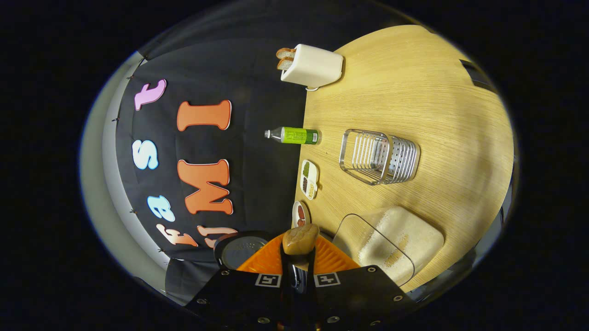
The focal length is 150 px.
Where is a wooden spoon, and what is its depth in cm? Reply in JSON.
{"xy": [300, 239], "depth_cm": 9.9}
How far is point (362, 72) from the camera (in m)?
0.29
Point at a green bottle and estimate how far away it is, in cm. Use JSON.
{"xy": [294, 135], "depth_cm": 51.2}
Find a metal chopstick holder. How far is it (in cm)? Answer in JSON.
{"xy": [379, 156], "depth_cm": 24.8}
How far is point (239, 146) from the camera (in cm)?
71.4
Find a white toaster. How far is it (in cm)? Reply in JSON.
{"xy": [313, 67], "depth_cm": 32.4}
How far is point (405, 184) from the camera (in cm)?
21.1
